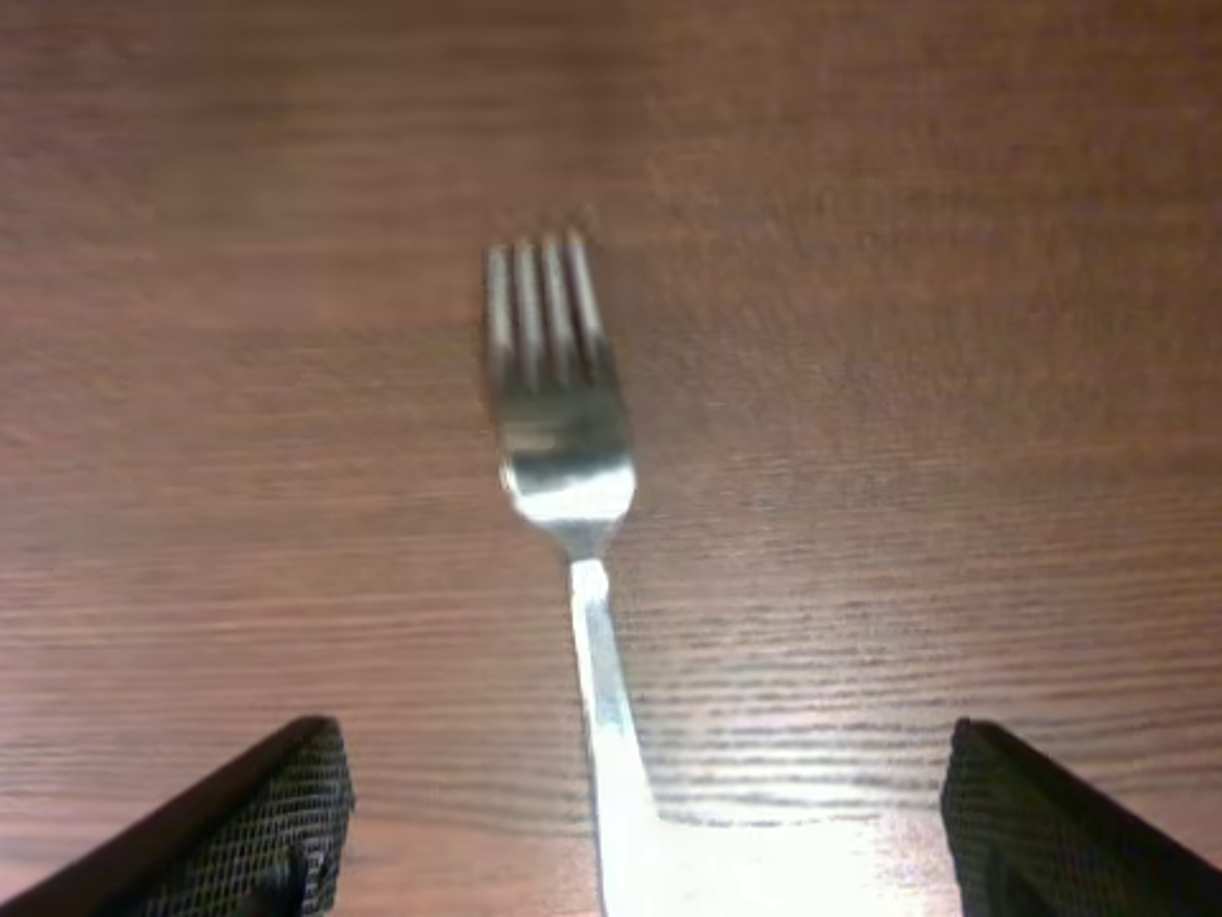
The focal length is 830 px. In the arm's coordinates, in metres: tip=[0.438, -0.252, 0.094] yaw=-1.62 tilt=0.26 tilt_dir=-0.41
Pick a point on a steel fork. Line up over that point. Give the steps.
Steel fork: at (566, 510)
Going straight down, the gripper lands at: (599, 532)
Offset right in the picture ≈ -0.007 m
Offset up in the picture ≈ 0.008 m
Picture right, in the arm's axes = (cos(yaw), sin(yaw)) = (cos(-1.62), sin(-1.62)) = (-0.049, -0.999)
Picture up, in the arm's axes = (-sin(yaw), cos(yaw)) = (0.999, -0.049)
Move = offset right · picture right + offset up · picture up = -0.007 · (-0.049, -0.999) + 0.008 · (0.999, -0.049) = (0.008, 0.007) m
Goal = tip + move = (0.438, -0.252) + (0.008, 0.007) = (0.446, -0.245) m
Length of the move = √(0.008² + 0.007²) = 0.011 m
Lined up already (within 0.02 m)? 0.011 < 0.02, so yes
